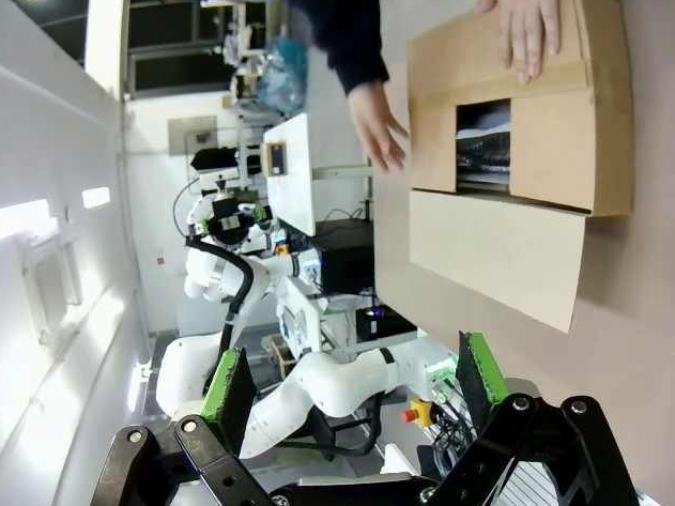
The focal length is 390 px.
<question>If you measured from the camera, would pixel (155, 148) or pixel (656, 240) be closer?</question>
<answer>pixel (656, 240)</answer>
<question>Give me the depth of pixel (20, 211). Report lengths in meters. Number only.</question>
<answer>1.98</answer>
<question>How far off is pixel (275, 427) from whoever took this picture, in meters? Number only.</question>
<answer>0.89</answer>
